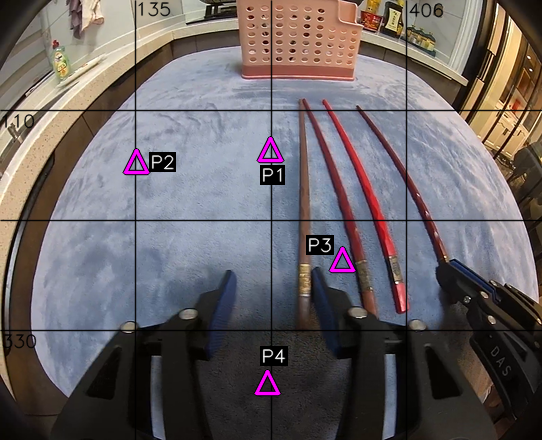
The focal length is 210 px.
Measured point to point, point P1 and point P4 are eighteen centimetres apart.
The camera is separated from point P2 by seventeen centimetres.
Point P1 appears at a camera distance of eighteen centimetres.
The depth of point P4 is nine centimetres.
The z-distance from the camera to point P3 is thirteen centimetres.
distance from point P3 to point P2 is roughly twenty-one centimetres
